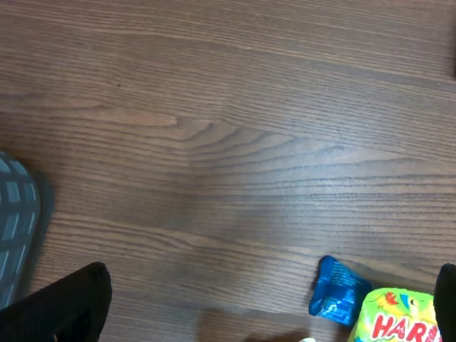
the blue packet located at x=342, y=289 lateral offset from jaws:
7.5 cm right
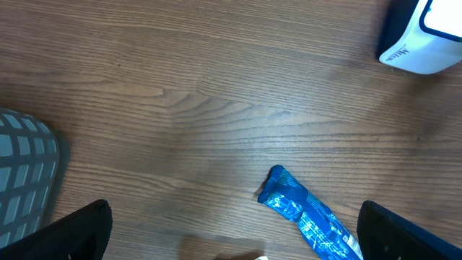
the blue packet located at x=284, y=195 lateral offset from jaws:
6.9 cm right
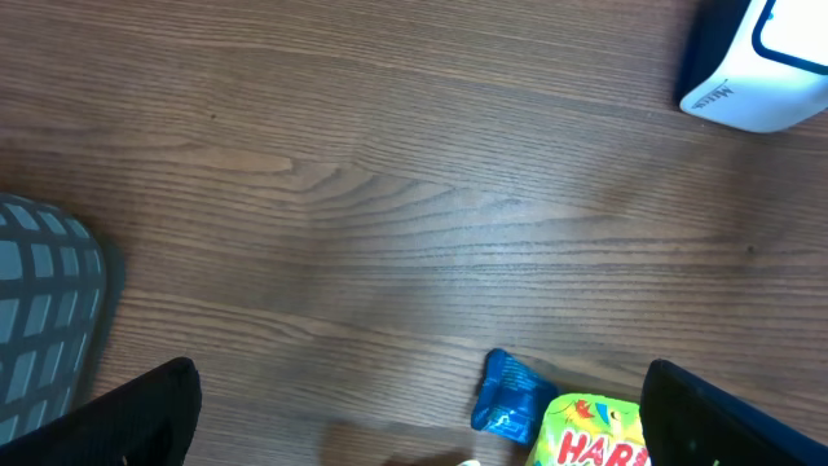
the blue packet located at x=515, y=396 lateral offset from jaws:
7.5 cm right
